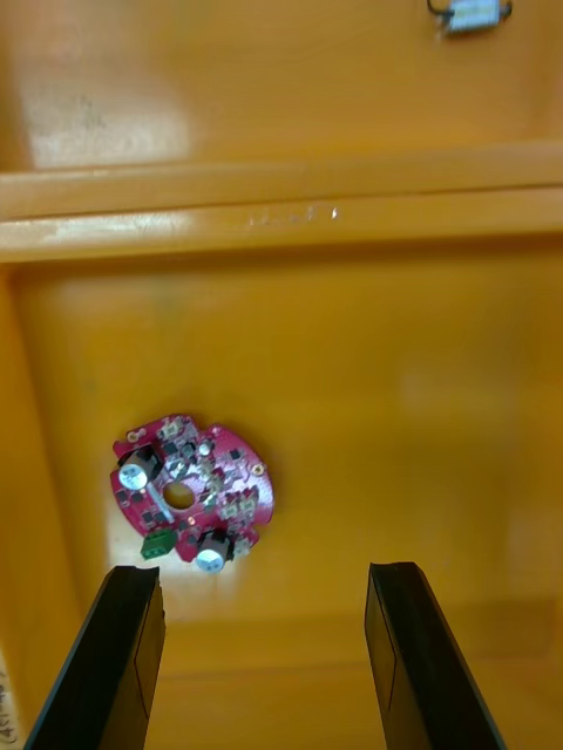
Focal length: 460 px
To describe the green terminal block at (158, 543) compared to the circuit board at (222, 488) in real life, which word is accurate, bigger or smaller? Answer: smaller
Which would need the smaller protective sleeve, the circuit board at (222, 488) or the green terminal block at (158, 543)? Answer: the green terminal block
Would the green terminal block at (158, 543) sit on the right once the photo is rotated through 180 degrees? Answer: yes
